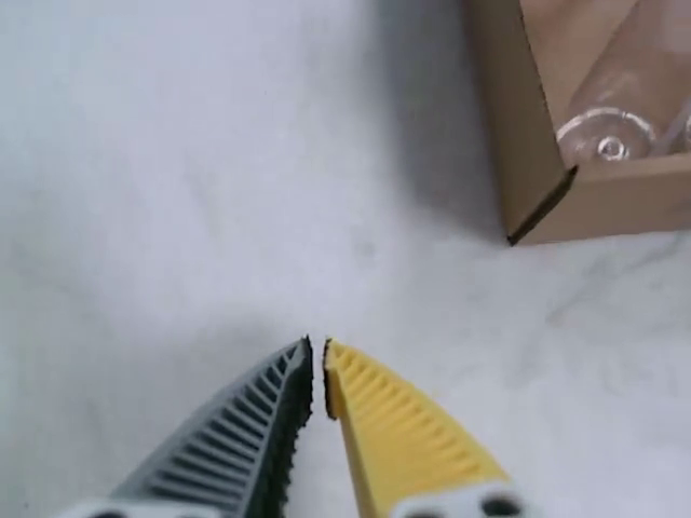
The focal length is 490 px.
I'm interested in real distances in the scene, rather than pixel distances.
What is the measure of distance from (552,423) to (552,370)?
1.7cm

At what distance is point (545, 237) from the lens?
0.550 feet

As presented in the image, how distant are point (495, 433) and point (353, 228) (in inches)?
3.34

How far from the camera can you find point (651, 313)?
0.166 meters

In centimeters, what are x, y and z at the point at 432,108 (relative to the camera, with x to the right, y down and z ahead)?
(3.4, -6.0, 19.2)

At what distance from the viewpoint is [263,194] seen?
187mm

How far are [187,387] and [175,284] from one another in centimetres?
3.8

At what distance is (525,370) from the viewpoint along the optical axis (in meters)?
0.163

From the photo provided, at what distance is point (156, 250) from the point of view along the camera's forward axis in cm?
18.4

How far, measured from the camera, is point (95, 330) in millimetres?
176

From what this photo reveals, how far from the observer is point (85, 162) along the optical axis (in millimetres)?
194

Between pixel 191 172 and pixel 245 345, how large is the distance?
7.3cm

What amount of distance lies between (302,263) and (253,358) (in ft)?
0.125

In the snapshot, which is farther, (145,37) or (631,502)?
(145,37)

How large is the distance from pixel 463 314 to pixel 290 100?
10.8 cm

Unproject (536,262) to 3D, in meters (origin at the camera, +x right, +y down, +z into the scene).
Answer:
(0.067, 0.000, 0.174)

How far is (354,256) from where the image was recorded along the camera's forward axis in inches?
7.02

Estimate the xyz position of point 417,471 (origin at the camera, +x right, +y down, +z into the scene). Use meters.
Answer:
(0.012, 0.037, 0.087)

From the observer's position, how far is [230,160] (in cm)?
19.2
